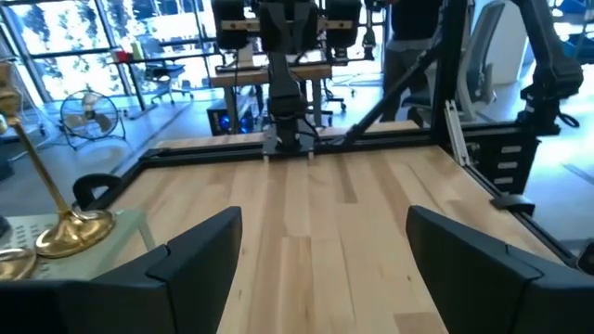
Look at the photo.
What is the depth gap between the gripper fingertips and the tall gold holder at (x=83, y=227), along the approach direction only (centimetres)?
Approx. 16.0 cm.
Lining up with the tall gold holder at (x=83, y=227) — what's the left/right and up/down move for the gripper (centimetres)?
22.3 cm left / 9.9 cm down.
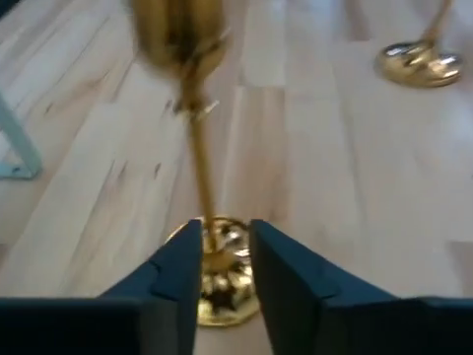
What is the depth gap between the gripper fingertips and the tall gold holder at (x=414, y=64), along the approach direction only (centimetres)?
Approx. 20.3 cm.
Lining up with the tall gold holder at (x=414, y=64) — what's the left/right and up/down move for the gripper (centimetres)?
18.2 cm right / 5.7 cm up.
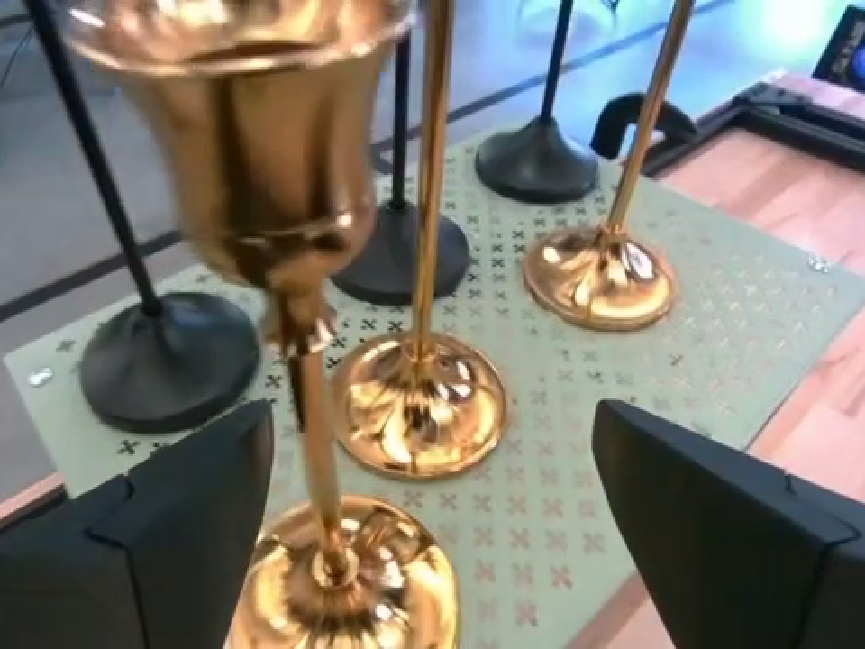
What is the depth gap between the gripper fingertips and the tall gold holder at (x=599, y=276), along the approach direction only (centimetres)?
Approx. 16.1 cm.
